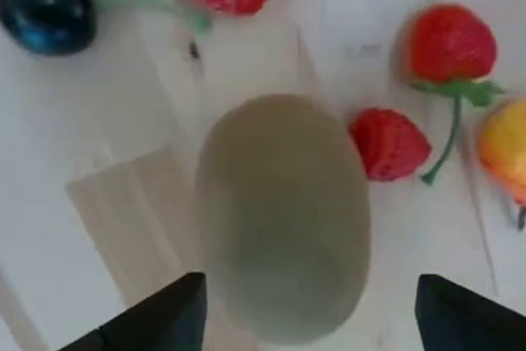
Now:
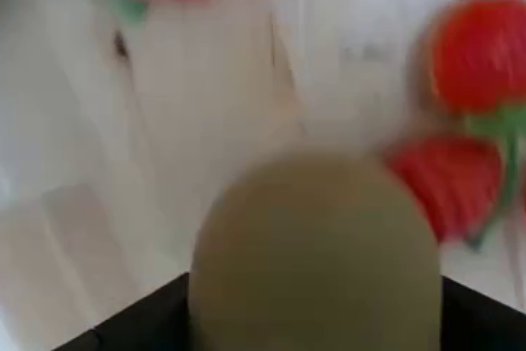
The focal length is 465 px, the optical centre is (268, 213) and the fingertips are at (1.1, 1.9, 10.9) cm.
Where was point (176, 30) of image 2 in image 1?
[234, 38]
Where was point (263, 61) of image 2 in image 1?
[292, 56]
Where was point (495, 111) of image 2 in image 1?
[447, 82]
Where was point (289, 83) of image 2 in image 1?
[310, 70]
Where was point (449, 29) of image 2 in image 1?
[415, 29]
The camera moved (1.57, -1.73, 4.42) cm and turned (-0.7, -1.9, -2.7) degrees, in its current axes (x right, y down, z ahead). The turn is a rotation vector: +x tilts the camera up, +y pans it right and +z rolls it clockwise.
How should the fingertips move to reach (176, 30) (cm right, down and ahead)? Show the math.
Match in image 1: (234, 38)
Lens distortion: small
Without the rotation = (234, 38) rotated by (0.7, 1.9, 2.7) degrees = (258, 31)
Shift in x = 258 - 176 = 82 px
Pixels from centre = 258 - 268 = -10 px
Depth = (focal length · move right - pixels from centre · move ahead) / shift = (465 · 1.57 - (-10) · 4.42) / 82 = (730.05 - (-44.2)) / 82 = 774.25 / 82 = 9.4 cm
Right of the camera = (x - centre x) · depth / focal length = (176 - 268) · 9.4 / 465 = -1.9 cm
Down from the camera = (y - centre y) · depth / focal length = (30 - 213) · 9.4 / 465 = -3.7 cm
Offset = (right, down, depth) - fingertips = (-1.9, -3.7, 9.4) - (1.1, 1.9, 10.9) = (-3.0, -5.6, -1.5) cm
Would closing now pinch that exact spot? no
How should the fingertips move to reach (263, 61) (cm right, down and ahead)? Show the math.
Match in image 1: (292, 56)
Lens distortion: small
Without the rotation = (292, 56) rotated by (0.7, 1.9, 2.7) degrees = (315, 51)
Shift in x = 315 - 263 = 52 px
Pixels from centre = 315 - 268 = 47 px
Depth = (focal length · move right - pixels from centre · move ahead) / shift = (465 · 1.57 - 47 · 4.42) / 52 = (730.05 - 207.74) / 52 = 522.31 / 52 = 10.0 cm
Right of the camera = (x - centre x) · depth / focal length = (263 - 268) · 10.0 / 465 = -0.1 cm
Down from the camera = (y - centre y) · depth / focal length = (61 - 213) · 10.0 / 465 = -3.3 cm
Offset = (right, down, depth) - fingertips = (-0.1, -3.3, 10.0) - (1.1, 1.9, 10.9) = (-1.2, -5.2, -0.9) cm
Would closing now pinch that exact spot? no
